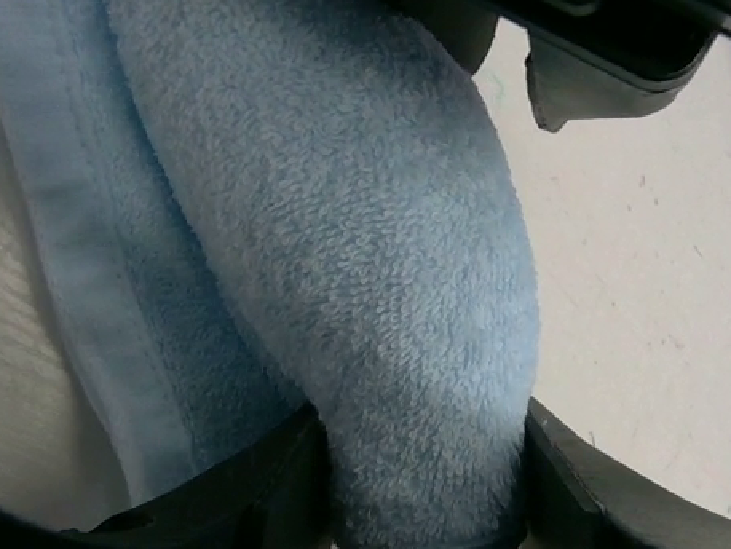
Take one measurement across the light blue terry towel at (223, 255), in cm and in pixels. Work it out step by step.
Actual size: about 9.4 cm
Endpoints: (56, 306), (507, 171)
Size in pixels = sqrt((507 - 56)^2 + (306 - 171)^2) = 471 px
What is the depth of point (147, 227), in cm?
13.0
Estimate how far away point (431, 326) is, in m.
0.11
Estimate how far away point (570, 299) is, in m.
0.25
